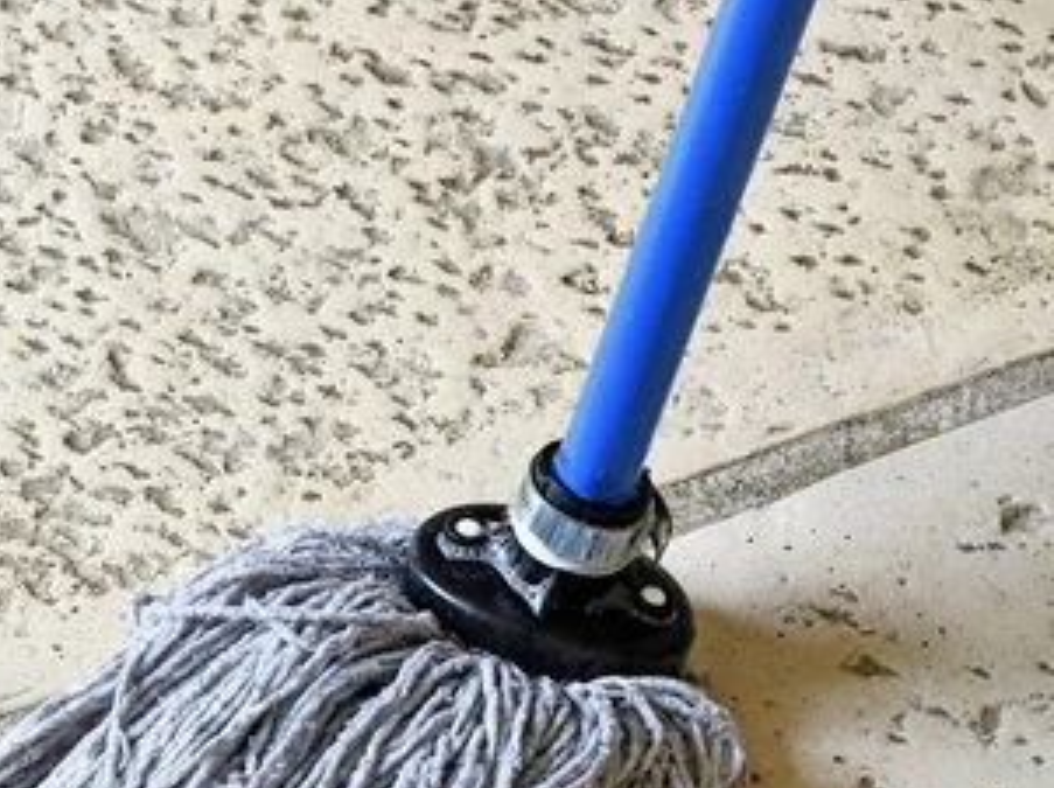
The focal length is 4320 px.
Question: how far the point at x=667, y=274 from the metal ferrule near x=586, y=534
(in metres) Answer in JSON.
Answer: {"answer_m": 0.09}

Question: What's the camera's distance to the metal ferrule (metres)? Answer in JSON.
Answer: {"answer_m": 1.32}

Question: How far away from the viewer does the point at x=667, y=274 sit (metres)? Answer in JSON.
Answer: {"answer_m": 1.28}

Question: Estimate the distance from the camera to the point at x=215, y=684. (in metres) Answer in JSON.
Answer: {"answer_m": 1.31}

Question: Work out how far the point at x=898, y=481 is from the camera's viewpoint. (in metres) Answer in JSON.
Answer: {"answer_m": 1.46}

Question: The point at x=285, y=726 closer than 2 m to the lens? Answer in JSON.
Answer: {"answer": true}

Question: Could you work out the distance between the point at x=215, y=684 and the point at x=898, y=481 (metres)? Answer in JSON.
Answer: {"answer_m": 0.28}

